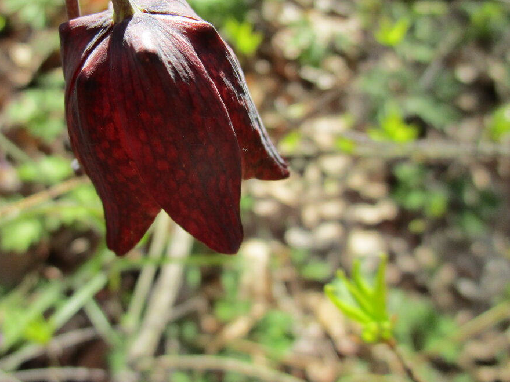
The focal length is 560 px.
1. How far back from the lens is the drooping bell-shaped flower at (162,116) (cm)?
6.9 cm.
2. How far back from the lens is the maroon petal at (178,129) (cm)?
6.9 cm.
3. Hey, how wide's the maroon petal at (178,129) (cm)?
1.3 cm.
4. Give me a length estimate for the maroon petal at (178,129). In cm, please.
3.1 cm.
